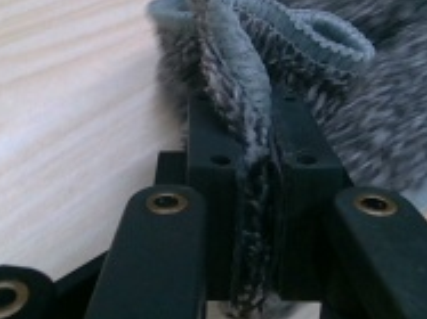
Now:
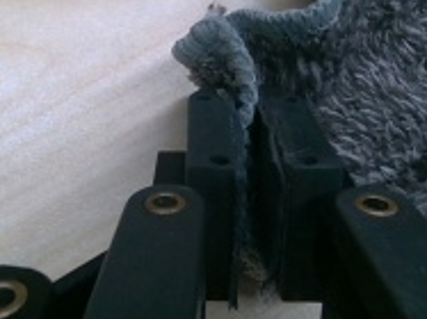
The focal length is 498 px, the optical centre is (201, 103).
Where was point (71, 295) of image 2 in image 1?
on the gripper
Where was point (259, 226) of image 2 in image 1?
on the gripper
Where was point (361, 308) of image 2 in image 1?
on the gripper
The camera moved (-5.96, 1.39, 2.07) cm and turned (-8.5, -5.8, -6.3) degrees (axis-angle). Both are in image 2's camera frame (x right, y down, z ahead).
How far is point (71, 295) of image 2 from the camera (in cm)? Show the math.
Match in image 1: it moves with the camera, so can't triangulate
Estimated depth: about 6.5 cm
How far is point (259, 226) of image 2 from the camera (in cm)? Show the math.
Match in image 1: it moves with the camera, so can't triangulate
Estimated depth: about 8.7 cm
